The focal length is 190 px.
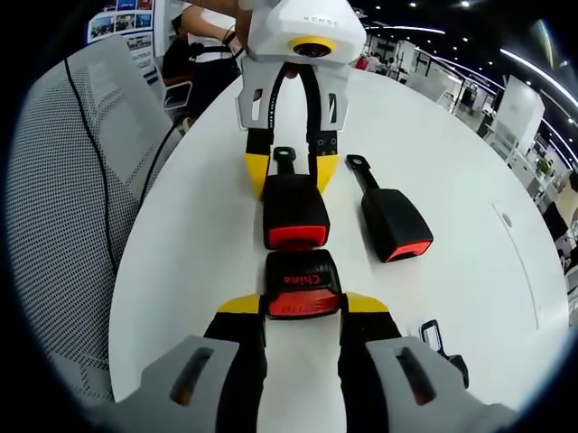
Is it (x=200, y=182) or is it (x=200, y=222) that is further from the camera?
(x=200, y=182)

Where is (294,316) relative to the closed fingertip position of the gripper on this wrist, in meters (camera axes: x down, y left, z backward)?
(0.003, 0.005, 0.014)

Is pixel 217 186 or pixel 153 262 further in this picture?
pixel 217 186

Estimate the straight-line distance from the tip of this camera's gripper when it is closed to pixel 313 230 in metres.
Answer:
0.054

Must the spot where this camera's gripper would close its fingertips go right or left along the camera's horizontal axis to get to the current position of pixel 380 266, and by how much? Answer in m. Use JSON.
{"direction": "right", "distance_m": 0.071}

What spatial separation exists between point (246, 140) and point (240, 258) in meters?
0.199

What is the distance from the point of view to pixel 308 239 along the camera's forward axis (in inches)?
5.76

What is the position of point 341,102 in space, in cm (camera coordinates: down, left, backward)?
(-10.2, -4.0, -14.7)

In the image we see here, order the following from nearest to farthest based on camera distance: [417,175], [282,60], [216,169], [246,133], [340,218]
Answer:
[282,60]
[340,218]
[216,169]
[417,175]
[246,133]

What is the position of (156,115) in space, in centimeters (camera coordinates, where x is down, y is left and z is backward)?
(-16.8, 23.2, -22.1)

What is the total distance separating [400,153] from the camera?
296 millimetres

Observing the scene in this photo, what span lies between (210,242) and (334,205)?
128 mm

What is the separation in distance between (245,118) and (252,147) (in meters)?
0.026

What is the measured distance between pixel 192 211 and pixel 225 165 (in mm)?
81

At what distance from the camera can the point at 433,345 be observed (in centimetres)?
10.4

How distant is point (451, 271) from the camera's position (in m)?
0.152

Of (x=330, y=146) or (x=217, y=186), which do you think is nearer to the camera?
(x=330, y=146)

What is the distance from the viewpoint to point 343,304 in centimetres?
10.4

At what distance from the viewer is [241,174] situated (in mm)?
219

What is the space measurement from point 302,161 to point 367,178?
3.34 inches

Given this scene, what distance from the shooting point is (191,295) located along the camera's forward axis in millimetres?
124

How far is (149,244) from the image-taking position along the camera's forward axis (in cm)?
14.6

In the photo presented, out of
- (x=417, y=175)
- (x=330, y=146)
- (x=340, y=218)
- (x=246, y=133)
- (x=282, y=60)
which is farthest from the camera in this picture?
(x=246, y=133)

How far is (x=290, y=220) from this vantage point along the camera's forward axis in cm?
13.9

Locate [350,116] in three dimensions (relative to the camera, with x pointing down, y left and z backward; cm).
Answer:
(-22.5, -12.2, -38.1)

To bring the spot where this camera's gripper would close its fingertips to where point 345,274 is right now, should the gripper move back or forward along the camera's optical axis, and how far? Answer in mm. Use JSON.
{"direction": "forward", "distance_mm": 24}

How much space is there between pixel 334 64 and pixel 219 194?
0.171m
